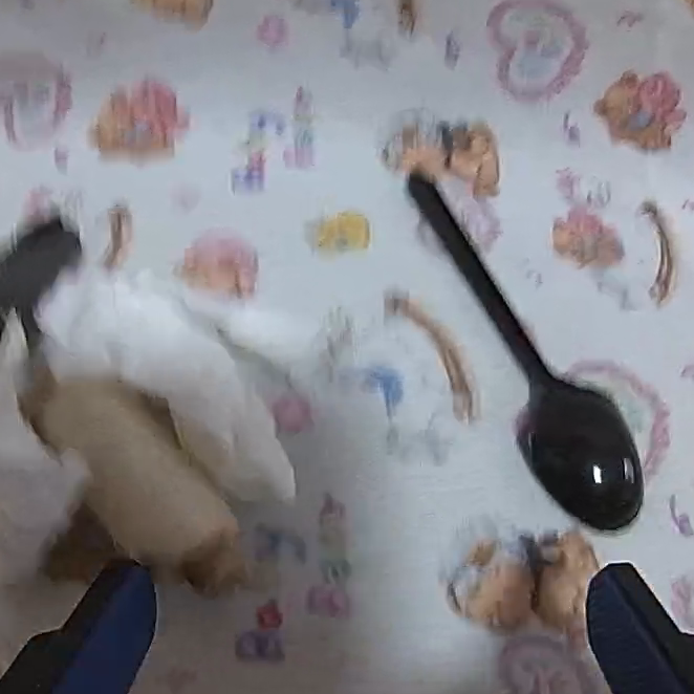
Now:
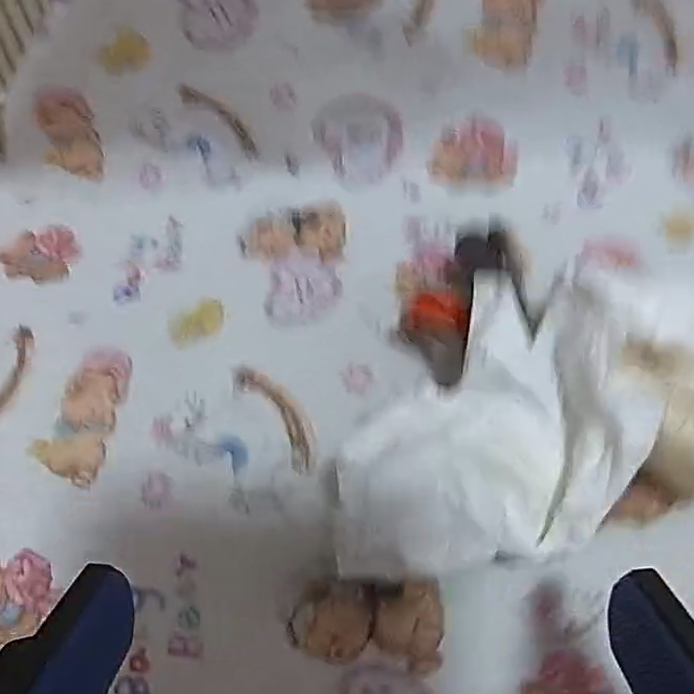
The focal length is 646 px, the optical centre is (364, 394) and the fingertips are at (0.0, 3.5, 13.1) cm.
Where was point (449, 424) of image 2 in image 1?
out of view
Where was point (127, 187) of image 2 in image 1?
out of view
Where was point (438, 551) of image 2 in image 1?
out of view
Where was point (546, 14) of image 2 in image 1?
out of view
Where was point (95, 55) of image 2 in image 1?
out of view
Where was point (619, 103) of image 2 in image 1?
[328, 69]
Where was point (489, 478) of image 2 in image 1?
out of view
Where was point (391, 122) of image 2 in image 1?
[59, 81]
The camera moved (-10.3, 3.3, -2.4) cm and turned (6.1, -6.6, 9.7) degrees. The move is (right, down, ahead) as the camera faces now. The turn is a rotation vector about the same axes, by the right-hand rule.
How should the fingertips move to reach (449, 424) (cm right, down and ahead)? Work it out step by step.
Match in image 1: out of view, so can't triangulate
Depth by eye ≈ 14.1 cm
Right of the camera = (x - centre x) · depth / focal length = (449 - 364) · 14.1 / 646 = 1.9 cm
Down from the camera = (y - centre y) · depth / focal length = (424 - 394) · 14.1 / 646 = 0.7 cm
Offset = (right, down, depth) - fingertips = (1.9, 0.7, 14.1) - (0.0, 3.5, 13.1) = (1.9, -2.8, 1.0) cm
Is that point where the fingertips would close? no
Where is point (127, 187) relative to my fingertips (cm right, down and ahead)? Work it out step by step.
Match in image 1: out of view, so can't triangulate
Depth by eye ≈ 22.9 cm
Right of the camera ≈ -9.2 cm
Down from the camera ≈ -8.0 cm
Offset = (right, down, depth) - fingertips = (-9.2, -8.0, 22.9) - (0.0, 3.5, 13.1) = (-9.2, -11.5, 9.8) cm
Is that point where the fingertips would close? no
